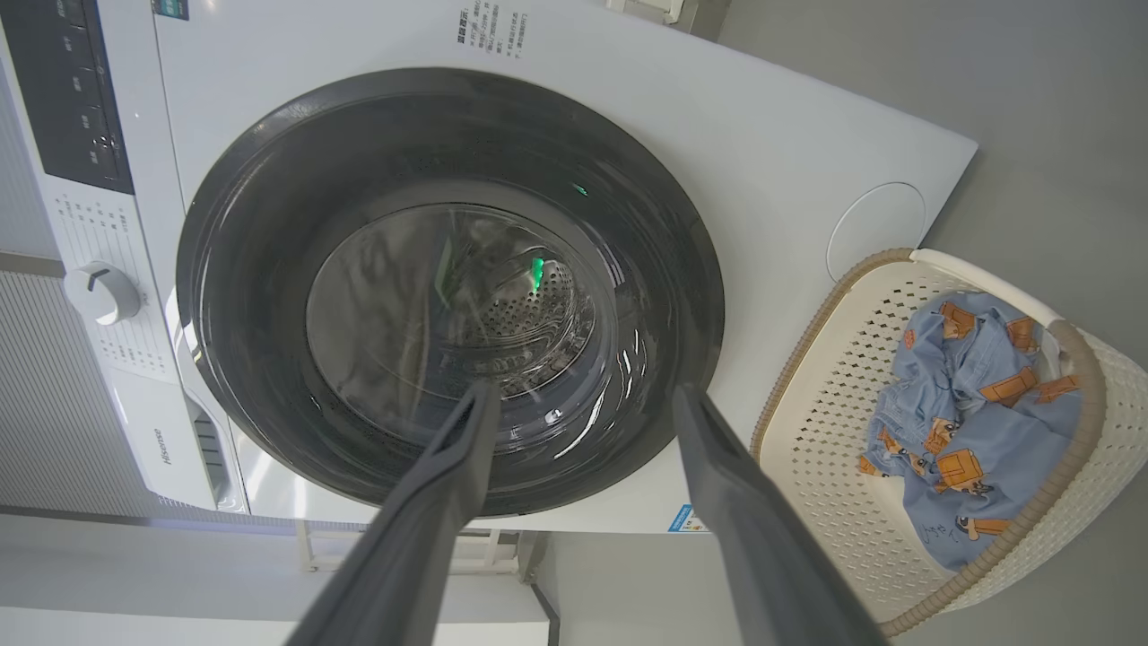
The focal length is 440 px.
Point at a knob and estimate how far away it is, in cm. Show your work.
Location: (101, 292)
Edges: (92, 261), (110, 324)
Span in pixels = √((110 − 92)² + (324 − 261)²) = 66 px
Real span ≈ 5.3 cm
Depth = focal length × real span / span in pixels = 440 × 5.3 / 66 = 35.3 cm
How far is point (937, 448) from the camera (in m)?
0.357
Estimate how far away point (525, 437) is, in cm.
49.6
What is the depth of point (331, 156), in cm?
29.2
